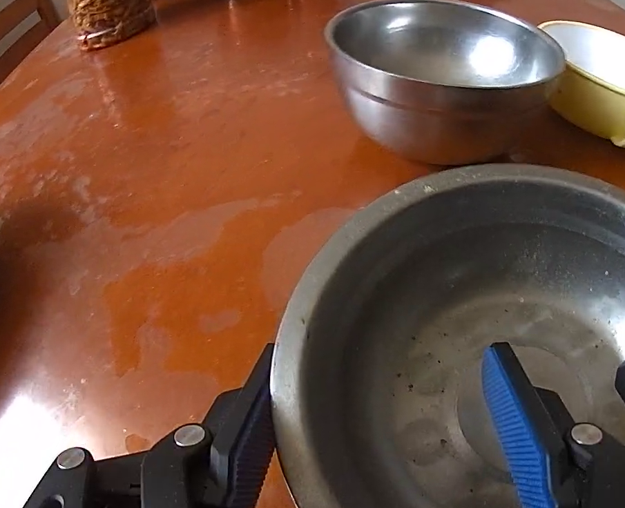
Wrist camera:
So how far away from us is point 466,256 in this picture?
Approximately 141 mm.
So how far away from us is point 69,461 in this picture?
Approximately 70 mm.
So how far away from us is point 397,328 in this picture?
Approximately 136 mm.
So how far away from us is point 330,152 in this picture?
Approximately 219 mm.
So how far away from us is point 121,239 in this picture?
Approximately 195 mm.
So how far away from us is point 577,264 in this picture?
Approximately 132 mm.
